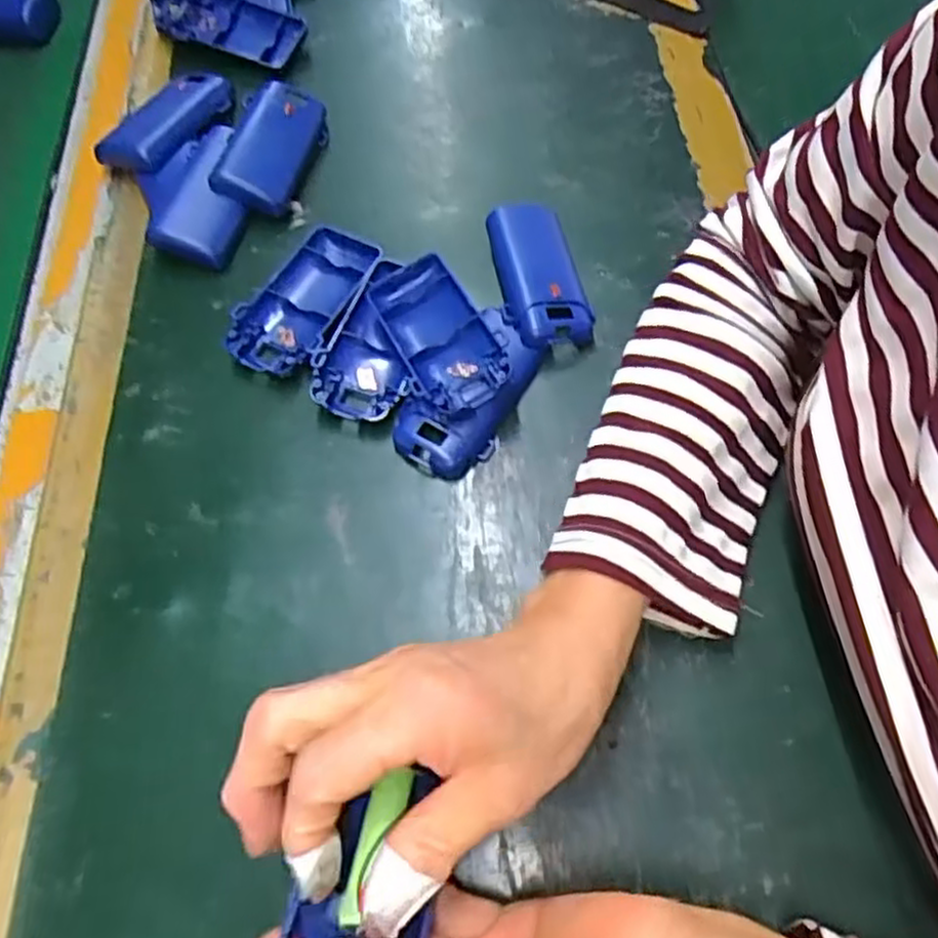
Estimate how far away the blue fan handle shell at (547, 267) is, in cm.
42.0
